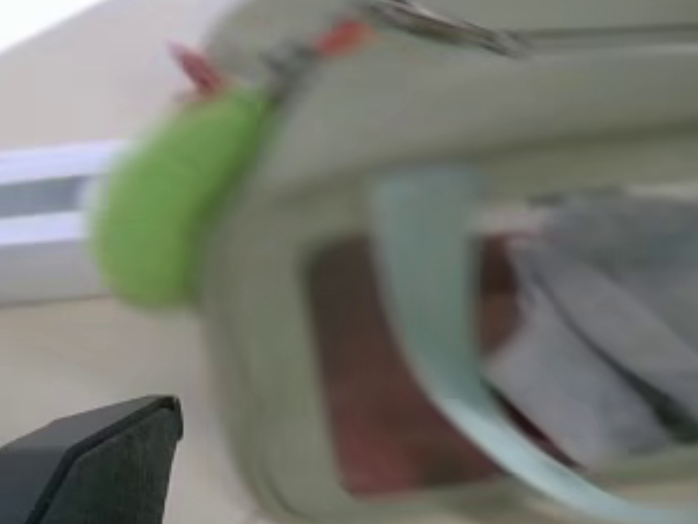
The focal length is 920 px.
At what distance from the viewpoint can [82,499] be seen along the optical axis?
2.96 inches

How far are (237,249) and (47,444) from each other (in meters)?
0.151

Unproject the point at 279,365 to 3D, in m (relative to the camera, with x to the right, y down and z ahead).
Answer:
(-0.019, 0.029, 0.254)

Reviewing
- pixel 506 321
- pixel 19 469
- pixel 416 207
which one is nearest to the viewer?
pixel 19 469

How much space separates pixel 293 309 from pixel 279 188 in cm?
3.6

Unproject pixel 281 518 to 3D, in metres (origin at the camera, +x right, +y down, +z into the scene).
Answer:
(-0.022, 0.085, 0.300)

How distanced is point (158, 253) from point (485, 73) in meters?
0.095

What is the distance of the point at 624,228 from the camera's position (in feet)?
1.001

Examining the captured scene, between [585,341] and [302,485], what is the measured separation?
4.03 inches

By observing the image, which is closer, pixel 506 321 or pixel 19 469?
pixel 19 469

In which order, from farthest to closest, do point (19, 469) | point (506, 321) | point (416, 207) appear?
point (506, 321), point (416, 207), point (19, 469)

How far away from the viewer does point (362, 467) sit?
0.947 feet

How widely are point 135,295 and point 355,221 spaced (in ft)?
0.222

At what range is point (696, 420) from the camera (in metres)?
0.285

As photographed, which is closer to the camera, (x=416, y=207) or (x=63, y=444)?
(x=63, y=444)

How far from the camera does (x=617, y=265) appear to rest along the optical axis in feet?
0.988

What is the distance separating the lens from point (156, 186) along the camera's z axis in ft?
0.777

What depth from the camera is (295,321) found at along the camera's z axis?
24.5cm

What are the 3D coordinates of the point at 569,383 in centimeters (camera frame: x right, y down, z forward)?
(7.1, 3.9, 28.9)

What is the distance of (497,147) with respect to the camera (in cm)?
21.5

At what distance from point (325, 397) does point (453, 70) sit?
0.341 ft

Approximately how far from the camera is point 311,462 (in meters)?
0.281
